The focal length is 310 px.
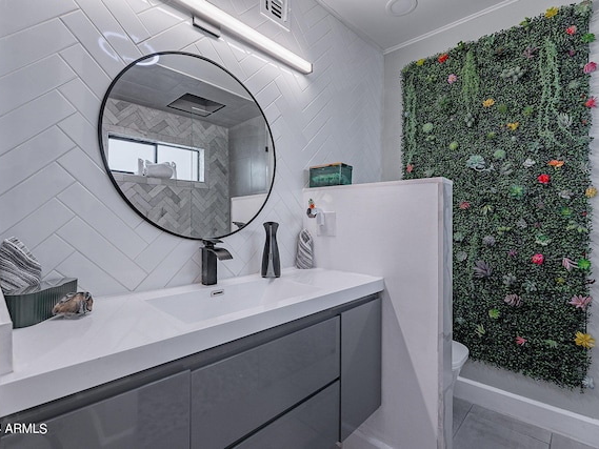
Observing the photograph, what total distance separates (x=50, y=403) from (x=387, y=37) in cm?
277

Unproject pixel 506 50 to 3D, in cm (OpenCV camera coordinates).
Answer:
(132, -111, 193)

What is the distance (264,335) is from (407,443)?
1.02 metres

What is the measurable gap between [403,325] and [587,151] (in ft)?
4.64

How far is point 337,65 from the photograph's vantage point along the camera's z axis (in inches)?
83.9

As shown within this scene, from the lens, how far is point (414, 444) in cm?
141

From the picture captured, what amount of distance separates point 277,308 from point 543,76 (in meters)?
2.05

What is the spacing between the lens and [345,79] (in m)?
2.20

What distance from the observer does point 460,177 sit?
2.09m

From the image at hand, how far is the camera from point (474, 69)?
2054mm

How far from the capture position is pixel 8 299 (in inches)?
32.5

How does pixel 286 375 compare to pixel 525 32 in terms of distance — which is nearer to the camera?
pixel 286 375

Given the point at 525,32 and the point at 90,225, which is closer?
the point at 90,225

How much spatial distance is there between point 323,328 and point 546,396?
1629 mm

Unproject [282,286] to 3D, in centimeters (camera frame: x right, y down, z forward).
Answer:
(-8, 29, 142)

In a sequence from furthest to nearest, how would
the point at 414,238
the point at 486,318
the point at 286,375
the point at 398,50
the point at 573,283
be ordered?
the point at 398,50 > the point at 486,318 > the point at 573,283 > the point at 414,238 > the point at 286,375

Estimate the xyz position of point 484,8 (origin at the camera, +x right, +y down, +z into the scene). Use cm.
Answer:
(124, -145, 203)

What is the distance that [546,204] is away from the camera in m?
1.75

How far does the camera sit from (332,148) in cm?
209

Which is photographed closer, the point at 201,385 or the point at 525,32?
the point at 201,385

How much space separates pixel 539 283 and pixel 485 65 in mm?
1430

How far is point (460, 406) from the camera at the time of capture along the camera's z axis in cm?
199

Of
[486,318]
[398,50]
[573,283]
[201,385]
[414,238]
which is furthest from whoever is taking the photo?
[398,50]
